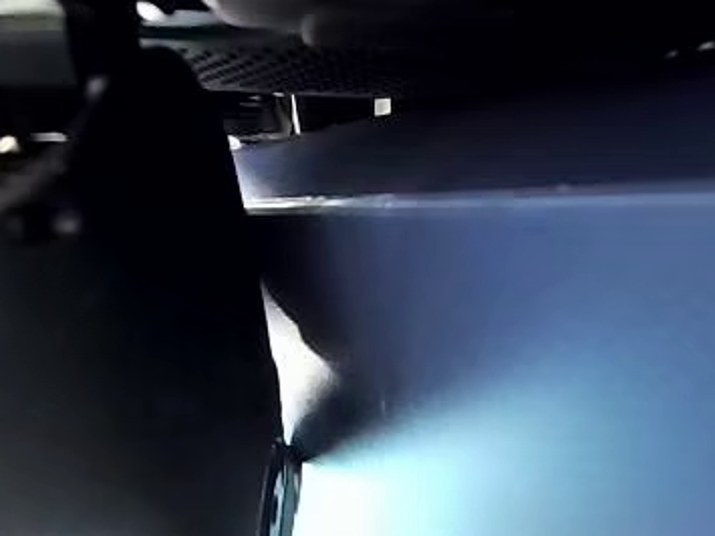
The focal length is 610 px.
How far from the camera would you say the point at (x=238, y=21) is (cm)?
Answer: 5.7 cm.
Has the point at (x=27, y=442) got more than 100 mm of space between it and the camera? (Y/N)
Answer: N.
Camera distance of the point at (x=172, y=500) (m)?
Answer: 0.064 m.
